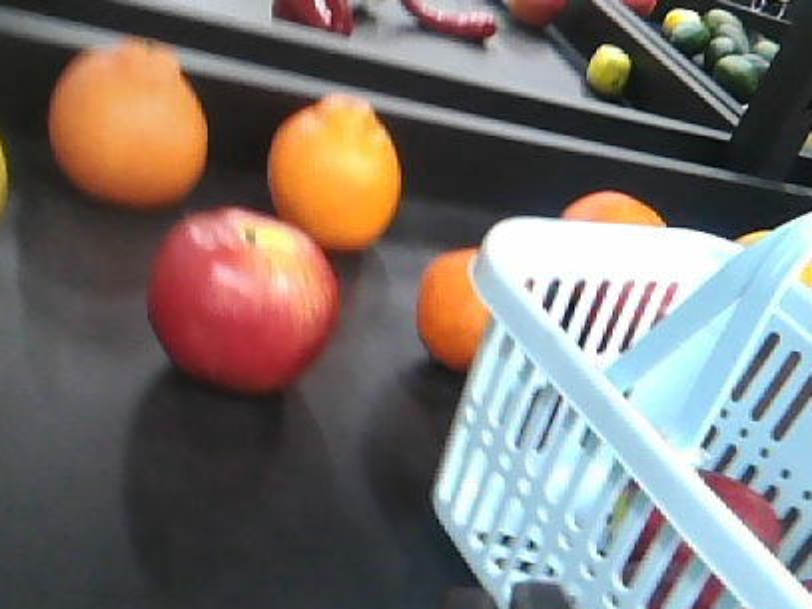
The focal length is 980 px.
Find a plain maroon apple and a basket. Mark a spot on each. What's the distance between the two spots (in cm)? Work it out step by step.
Plain maroon apple: at (244, 288), depth ≈ 48.6 cm
Basket: at (649, 356), depth ≈ 35.1 cm
Offset across the image ≈ 18.4 cm
Depth offset = 48.6 − 35.1 = 13.5 cm
Straight-line distance = √(offset across the image² + depth offset²) = √(18.4² + 13.5²) = 22.8 cm
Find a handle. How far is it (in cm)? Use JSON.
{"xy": [751, 286], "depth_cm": 31.8}
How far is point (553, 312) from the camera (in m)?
0.489
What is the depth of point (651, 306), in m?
0.525
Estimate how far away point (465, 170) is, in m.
0.822
